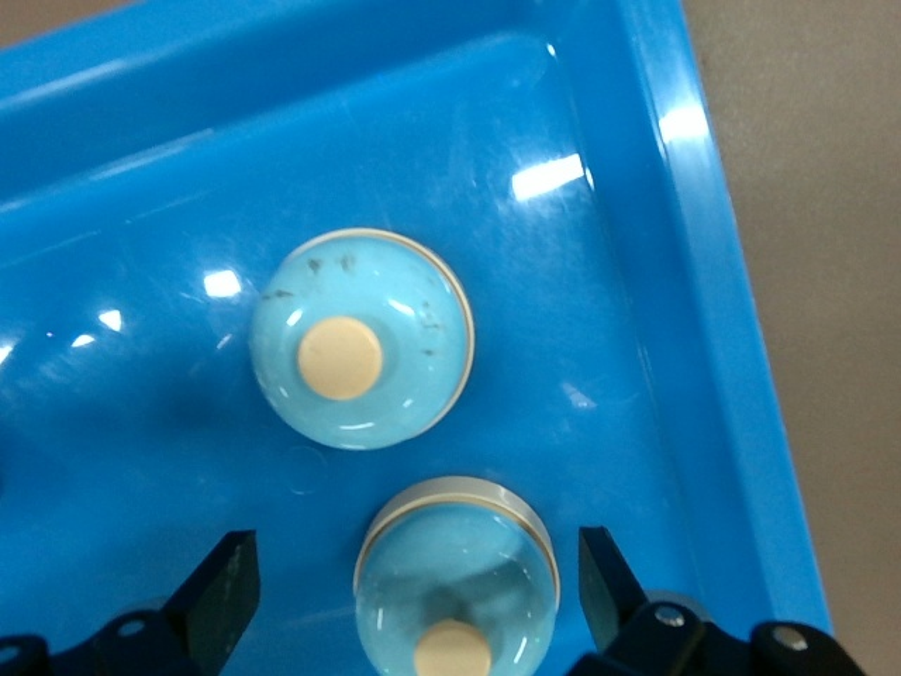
Taking the pale blue domed bell @ (363,334) as the starting point, is the blue tray @ (183,141) up or down in the frame?
A: up
B: down

A

The blue tray @ (183,141) doesn't move. Which way, right or left, does the pale blue domed bell @ (363,334) need to travel in the image to reach it?
A: left
B: right

A

Hey, if I nudge the gripper 3.8 cm forward, are the fingertips going to end up short of the blue tray @ (183,141)?
A: Yes
B: No

B

